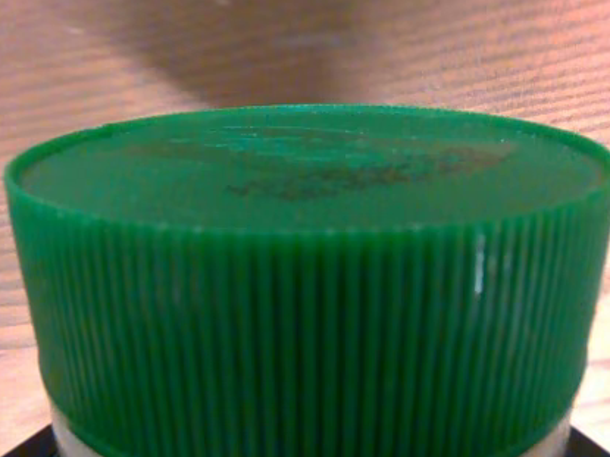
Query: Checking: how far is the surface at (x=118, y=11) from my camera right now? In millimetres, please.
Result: about 156 mm
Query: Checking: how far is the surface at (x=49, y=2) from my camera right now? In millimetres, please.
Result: about 155 mm
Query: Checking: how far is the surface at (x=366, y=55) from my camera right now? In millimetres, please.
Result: about 161 mm
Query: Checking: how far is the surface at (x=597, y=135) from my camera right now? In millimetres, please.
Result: about 171 mm
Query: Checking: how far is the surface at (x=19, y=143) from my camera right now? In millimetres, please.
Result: about 170 mm
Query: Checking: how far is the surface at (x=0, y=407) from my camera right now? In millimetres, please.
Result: about 211 mm
